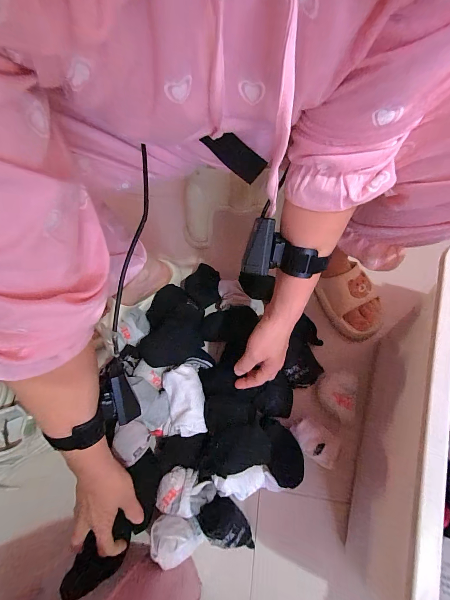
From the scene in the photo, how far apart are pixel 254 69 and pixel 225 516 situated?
540mm

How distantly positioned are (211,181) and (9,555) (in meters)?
0.79

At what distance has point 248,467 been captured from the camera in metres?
0.45

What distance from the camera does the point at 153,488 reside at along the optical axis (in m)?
0.48

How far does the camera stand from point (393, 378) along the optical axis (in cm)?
44.1

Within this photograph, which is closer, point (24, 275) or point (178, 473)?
point (24, 275)

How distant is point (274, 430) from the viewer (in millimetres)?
480

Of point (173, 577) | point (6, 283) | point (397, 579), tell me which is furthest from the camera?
point (173, 577)

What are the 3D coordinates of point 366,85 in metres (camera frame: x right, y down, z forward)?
(0.102, -0.155, 0.214)

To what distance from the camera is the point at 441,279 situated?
13.26 inches

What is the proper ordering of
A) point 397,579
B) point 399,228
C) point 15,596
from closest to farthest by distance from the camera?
1. point 397,579
2. point 399,228
3. point 15,596

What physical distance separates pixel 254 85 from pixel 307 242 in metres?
0.17

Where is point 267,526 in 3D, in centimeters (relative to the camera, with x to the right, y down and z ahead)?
(6.7, 35.7, 46.5)

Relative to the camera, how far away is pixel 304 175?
0.31 meters

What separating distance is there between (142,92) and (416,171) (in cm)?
24.1

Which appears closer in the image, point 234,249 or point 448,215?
point 448,215

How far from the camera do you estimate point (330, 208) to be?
0.31 m

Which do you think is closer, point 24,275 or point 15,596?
point 24,275

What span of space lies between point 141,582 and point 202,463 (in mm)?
162

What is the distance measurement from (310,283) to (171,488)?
0.36 metres

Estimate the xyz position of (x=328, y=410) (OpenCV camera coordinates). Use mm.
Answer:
(173, 186, 497)

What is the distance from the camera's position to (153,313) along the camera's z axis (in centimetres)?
58.9

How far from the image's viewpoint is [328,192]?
29.6cm
